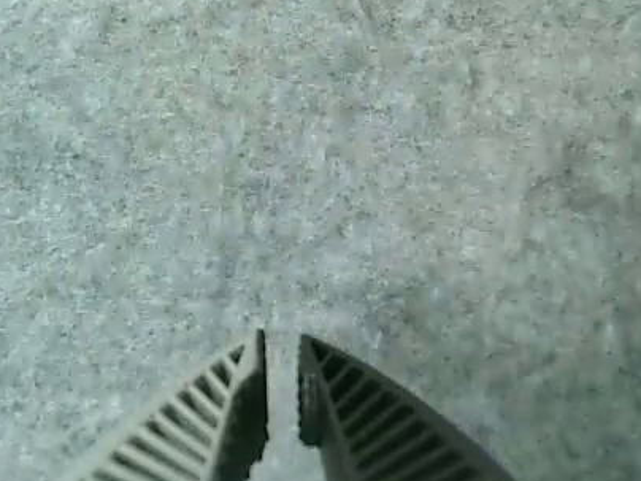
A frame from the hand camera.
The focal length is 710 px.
[request] Measure the straight-line distance from point (475,367) to point (571,319). Give it in metres. Tell me briefly.
[reply] I get 0.025 m.
[request] how far is it point (532,278) to point (61,172)
Give it in metres. Tell me briefly.
[reply] 0.126 m or so.
[request] So how far away from us is point (110,446) in this picture, in metres? Tell me briefly.
[reply] 0.099 m, roughly.
[request] Find the distance between point (571,319) and the camera. Give it in metres. Tell me briefly.
[reply] About 0.167 m.
[request] How far from point (110,446) is point (70,35), in metres? Tell me briefly.
[reply] roughly 0.148 m
